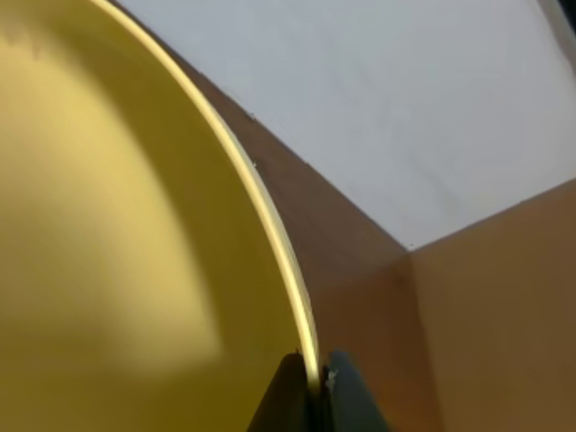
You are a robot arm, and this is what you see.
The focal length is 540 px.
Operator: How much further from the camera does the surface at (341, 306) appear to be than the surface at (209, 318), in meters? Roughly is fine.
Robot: The depth gap between the surface at (209, 318) and the farther surface at (341, 306) is 0.58m.
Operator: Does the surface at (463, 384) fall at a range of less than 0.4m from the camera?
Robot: No
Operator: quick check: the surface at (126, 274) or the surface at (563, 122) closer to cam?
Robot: Comparing the surface at (126, 274) and the surface at (563, 122), the smaller distance from the camera belongs to the surface at (126, 274).
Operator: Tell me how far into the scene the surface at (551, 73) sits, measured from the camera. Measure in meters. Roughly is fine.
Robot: Measured from the camera, the surface at (551, 73) is 0.69m away.
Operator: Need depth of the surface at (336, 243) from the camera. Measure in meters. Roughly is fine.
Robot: The scene depth at the surface at (336, 243) is 0.76m.
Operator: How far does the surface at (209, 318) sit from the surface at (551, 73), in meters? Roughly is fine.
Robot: The actual distance between the surface at (551, 73) and the surface at (209, 318) is close to 0.71m.
